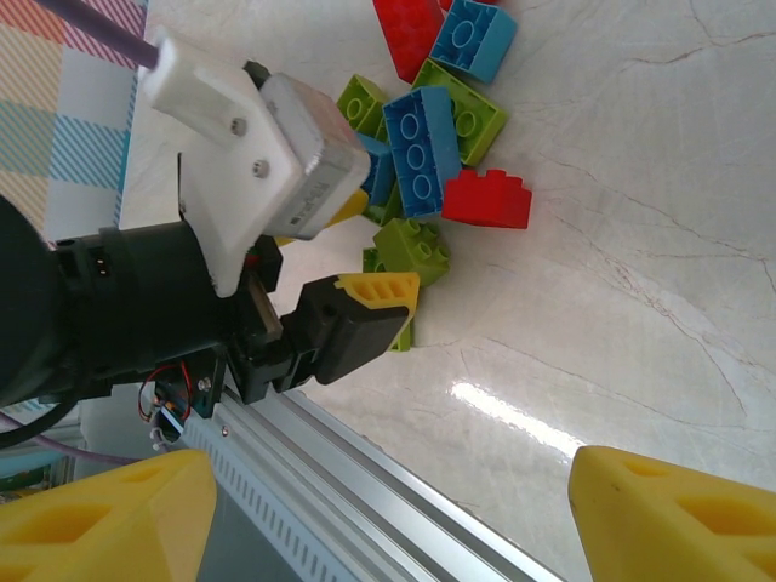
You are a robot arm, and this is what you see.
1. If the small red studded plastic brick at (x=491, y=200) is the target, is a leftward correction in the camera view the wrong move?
yes
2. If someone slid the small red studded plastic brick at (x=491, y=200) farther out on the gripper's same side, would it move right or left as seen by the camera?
right
